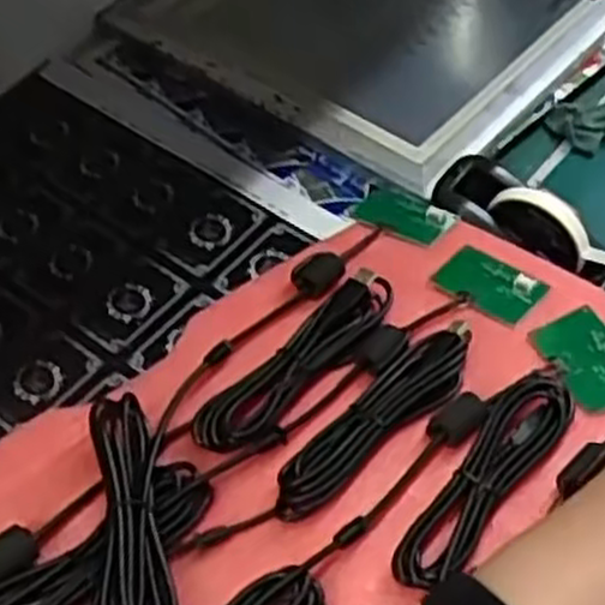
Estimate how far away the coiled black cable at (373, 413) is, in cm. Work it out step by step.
Endpoints: (276, 506), (471, 335)
True size ≈ 14.8 cm
Size in the image = sqrt((471 - 276)^2 + (506 - 335)^2) = 259 px
Focal length ≈ 940 px
Distance from the camera = focal length * true size / size in the image = 940 * 14.8 / 259 = 53.7 cm
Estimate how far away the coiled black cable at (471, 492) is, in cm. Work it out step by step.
Endpoints: (556, 367), (413, 588)
True size ≈ 14.6 cm
Size in the image = sqrt((556 - 413)^2 + (588 - 367)^2) = 263 px
Distance from the camera = focal length * true size / size in the image = 940 * 14.6 / 263 = 52.2 cm
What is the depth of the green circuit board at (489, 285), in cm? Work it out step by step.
Endpoints: (444, 262), (532, 308)
True size ≈ 6.6 cm
Size in the image = sqrt((532 - 444)^2 + (308 - 262)^2) = 99 px
Distance from the camera = focal length * true size / size in the image = 940 * 6.6 / 99 = 62.7 cm
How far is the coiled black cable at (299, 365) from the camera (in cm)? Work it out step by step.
Endpoints: (203, 447), (389, 284)
True size ≈ 14.9 cm
Size in the image = sqrt((389 - 203)^2 + (447 - 284)^2) = 247 px
Distance from the camera = focal length * true size / size in the image = 940 * 14.9 / 247 = 56.7 cm
